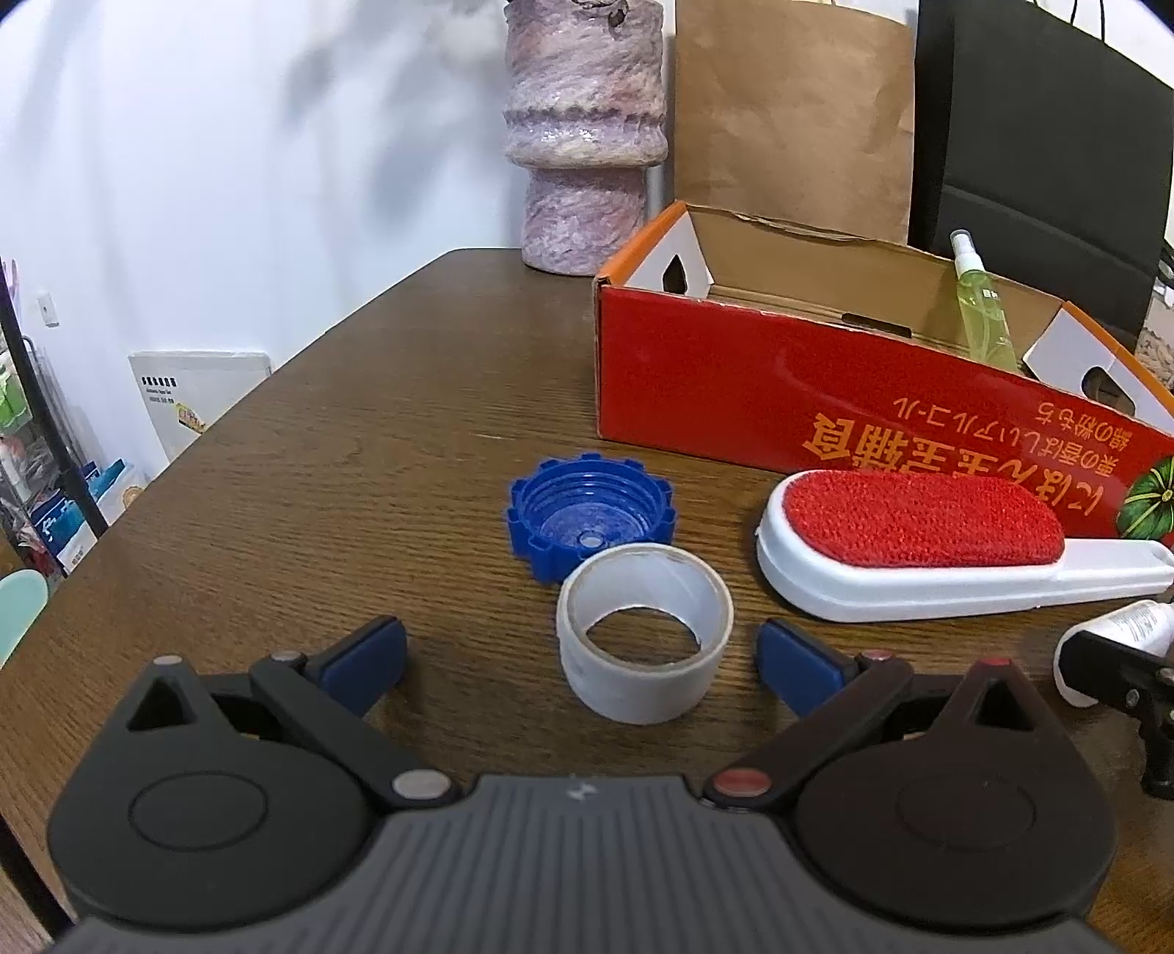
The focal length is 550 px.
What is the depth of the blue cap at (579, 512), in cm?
18.3
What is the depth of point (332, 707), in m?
0.074
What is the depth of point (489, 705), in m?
0.141
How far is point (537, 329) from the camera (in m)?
0.339
